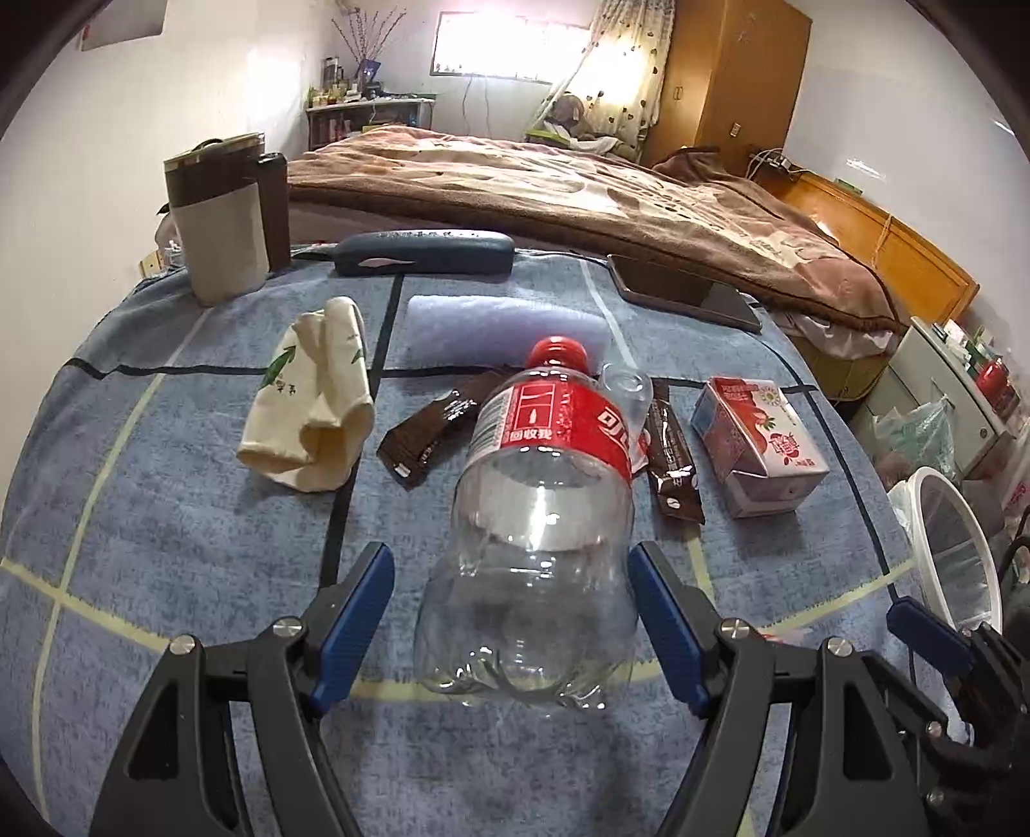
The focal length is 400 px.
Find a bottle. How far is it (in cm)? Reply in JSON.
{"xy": [533, 515], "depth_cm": 10.0}
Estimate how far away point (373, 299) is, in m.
0.252
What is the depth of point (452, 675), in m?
0.082
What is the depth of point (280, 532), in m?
0.139
